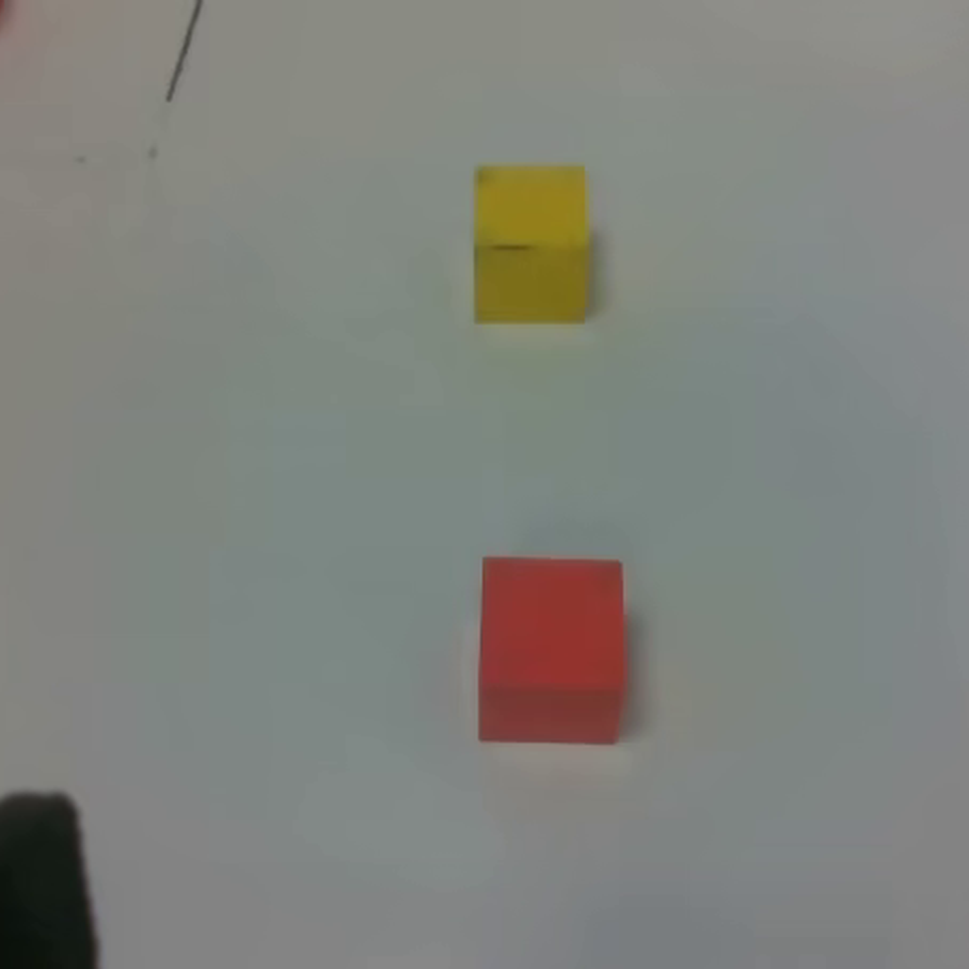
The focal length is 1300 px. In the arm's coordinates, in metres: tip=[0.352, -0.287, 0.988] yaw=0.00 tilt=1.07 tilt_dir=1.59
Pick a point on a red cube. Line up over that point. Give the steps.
Red cube: pixel (551, 652)
Spot straight below the gripper: below the image
Offset right in the image ≈ 0.014 m
Offset up in the image ≈ 0.140 m
Image right, in the arm's axes = (cos(yaw), sin(yaw)) = (cos(0.00), sin(0.00)) = (1.000, 0.000)
Image up, in the arm's axes = (-sin(yaw), cos(yaw)) = (0.000, 1.000)
Move = offset right × image right + offset up × image up = 0.014 × (1.000, 0.000) + 0.140 × (0.000, 1.000) = (0.014, 0.140) m
Target = tip + move = (0.352, -0.287) + (0.014, 0.140) = (0.366, -0.147) m
Distance to move = √(0.014² + 0.140²) = 0.141 m
Lined up before the move (within 0.02 m)? 0.141 ≥ 0.02, so no
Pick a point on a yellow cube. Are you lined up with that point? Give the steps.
Yellow cube: pixel (530, 244)
Spot straight below the gripper: below the image
Offset right in the image ≈ 0.015 m
Offset up in the image ≈ 0.299 m
Image right, in the arm's axes = (cos(yaw), sin(yaw)) = (cos(0.00), sin(0.00)) = (1.000, 0.000)
Image up, in the arm's axes = (-sin(yaw), cos(yaw)) = (0.000, 1.000)
Move = offset right × image right + offset up × image up = 0.015 × (1.000, 0.000) + 0.299 × (0.000, 1.000) = (0.015, 0.299) m
Target = tip + move = (0.352, -0.287) + (0.015, 0.299) = (0.367, 0.012) m
Distance to move = √(0.015² + 0.299²) = 0.299 m
Lined up (within 0.02 m)? 0.299 ≥ 0.02, so no
